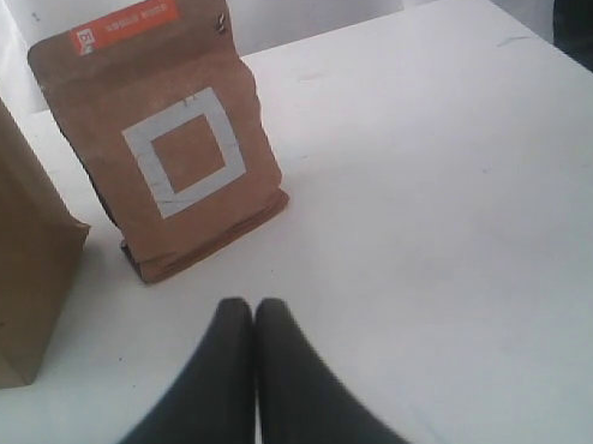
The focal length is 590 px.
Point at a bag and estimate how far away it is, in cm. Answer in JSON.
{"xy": [148, 85], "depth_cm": 37.9}
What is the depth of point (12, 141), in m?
0.417
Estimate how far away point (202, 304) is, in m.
0.394
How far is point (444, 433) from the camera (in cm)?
27.6
